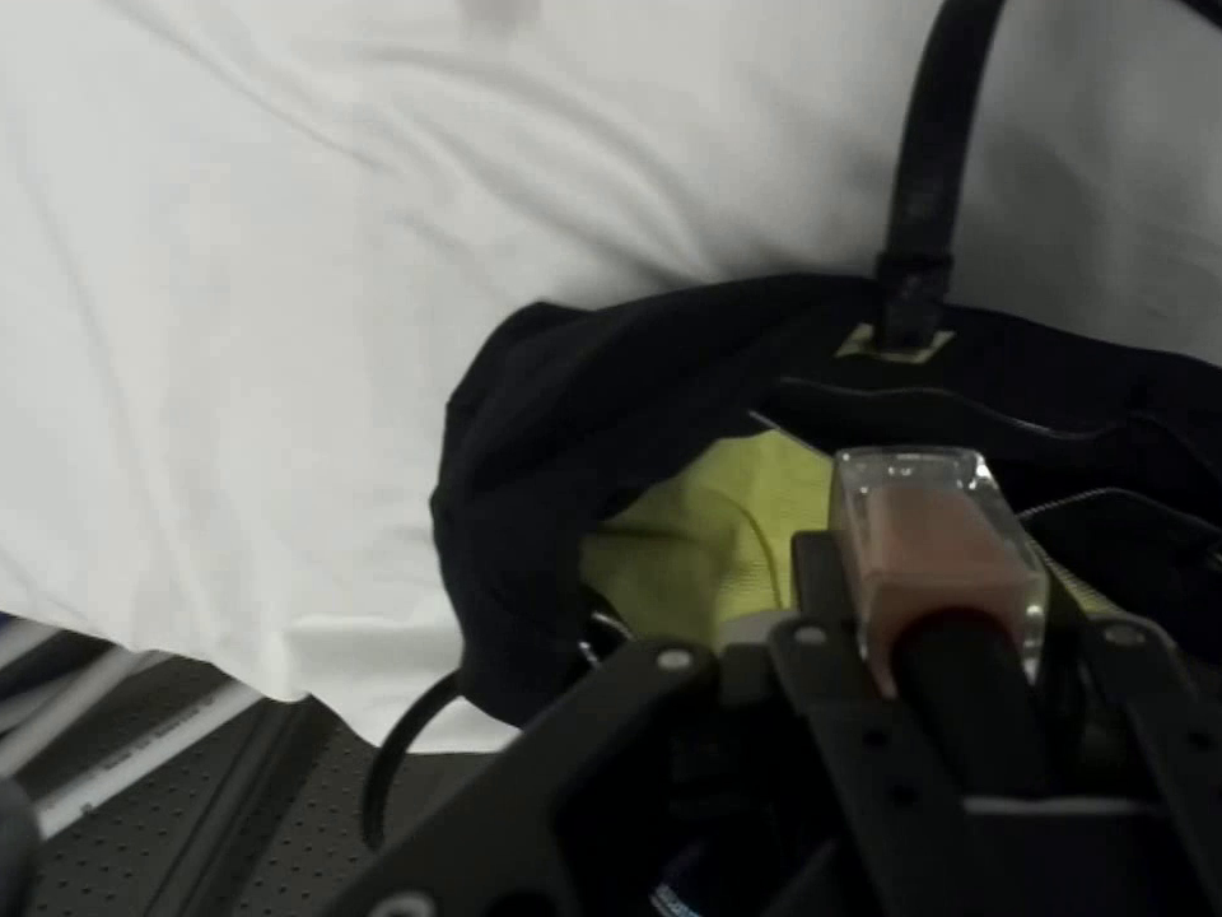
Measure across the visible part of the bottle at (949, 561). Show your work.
Actual size ≈ 2.9 cm
Endpoints: (845, 575), (1036, 550)
Size in pixels = √((1036 − 845)² + (575 − 550)²) = 193 px
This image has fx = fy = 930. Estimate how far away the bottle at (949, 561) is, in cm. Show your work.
Depth = focal length × actual size / size in pixels = 930 × 2.9 / 193 = 14.0 cm
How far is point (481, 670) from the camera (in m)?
0.239
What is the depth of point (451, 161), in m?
0.334
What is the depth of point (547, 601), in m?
0.219
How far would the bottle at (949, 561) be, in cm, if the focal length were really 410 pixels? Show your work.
Depth = focal length × actual size / size in pixels = 410 × 2.9 / 193 = 6.2 cm
